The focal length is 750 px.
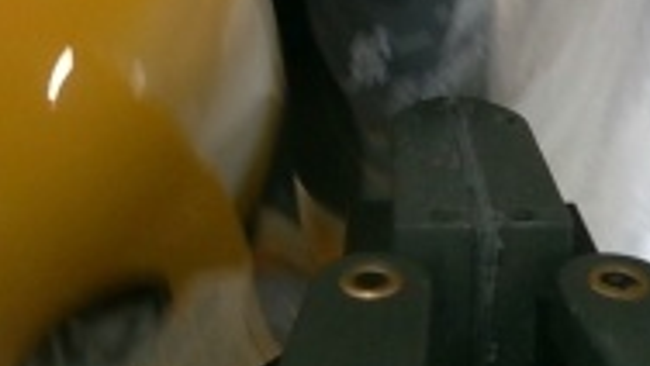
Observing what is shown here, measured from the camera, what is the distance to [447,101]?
4.61 inches

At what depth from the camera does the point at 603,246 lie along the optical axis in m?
0.174

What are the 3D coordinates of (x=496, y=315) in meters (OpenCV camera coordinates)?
(0.019, 0.014, 0.081)

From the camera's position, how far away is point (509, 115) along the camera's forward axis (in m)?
0.109

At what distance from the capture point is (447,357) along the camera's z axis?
0.082 metres

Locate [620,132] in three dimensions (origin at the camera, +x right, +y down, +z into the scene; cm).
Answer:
(7.7, -1.3, 19.0)

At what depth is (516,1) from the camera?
0.217 m

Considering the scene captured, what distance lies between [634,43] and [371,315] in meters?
0.166

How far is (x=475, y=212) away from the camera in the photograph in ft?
0.271

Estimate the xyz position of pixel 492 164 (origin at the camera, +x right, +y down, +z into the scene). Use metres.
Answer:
(0.021, -0.002, 0.092)

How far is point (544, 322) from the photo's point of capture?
0.078m

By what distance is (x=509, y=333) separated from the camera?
0.081 m

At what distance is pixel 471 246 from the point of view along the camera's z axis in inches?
3.17
